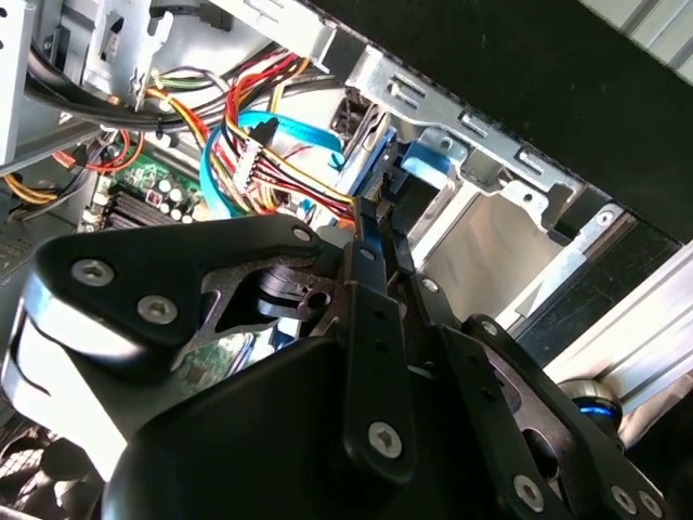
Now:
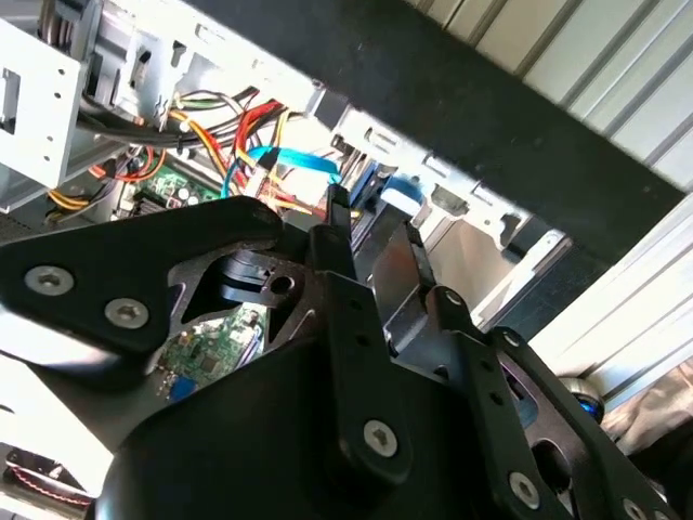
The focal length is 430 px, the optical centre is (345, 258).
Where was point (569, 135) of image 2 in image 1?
[643, 80]
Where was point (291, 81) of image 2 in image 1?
[295, 16]
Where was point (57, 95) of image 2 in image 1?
[1, 45]
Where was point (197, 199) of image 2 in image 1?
[180, 192]
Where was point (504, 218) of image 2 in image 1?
[552, 190]
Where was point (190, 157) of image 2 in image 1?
[171, 145]
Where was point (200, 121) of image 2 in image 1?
[183, 100]
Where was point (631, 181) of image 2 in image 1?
out of view
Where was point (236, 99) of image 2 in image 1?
[224, 78]
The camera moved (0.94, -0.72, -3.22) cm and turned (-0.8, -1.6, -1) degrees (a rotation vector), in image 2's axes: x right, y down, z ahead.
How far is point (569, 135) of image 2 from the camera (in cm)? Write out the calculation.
Match in image 1: (643, 80)
Lens distortion: small
With the camera's turn undone = (643, 80) rotated by (0.8, 1.6, 1) degrees = (666, 75)
Parallax in x = 666 - 569 = 97 px
Pixels from centre = 666 - 345 = 321 px
Depth = (focal length * move right - pixels from centre * move ahead) / parallax = (430 * 0.94 - 321 * (-3.22)) / 97 = (404.2 - (-1033.62)) / 97 = 1437.82 / 97 = 14.8 cm
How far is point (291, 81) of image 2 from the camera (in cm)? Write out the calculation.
Match in image 1: (295, 16)
Lens distortion: small
With the camera's turn undone = (295, 16) rotated by (0.8, 1.6, 1) degrees = (311, 8)
Parallax in y = 8 - 81 = -73 px
Pixels from centre = 8 - 258 = -250 px
Depth = (focal length * move down - pixels from centre * move ahead) / parallax = (430 * (-0.72) - (-250) * (-3.22)) / (-73) = (-309.6 - 805) / (-73) = -1114.6 / (-73) = 15.3 cm
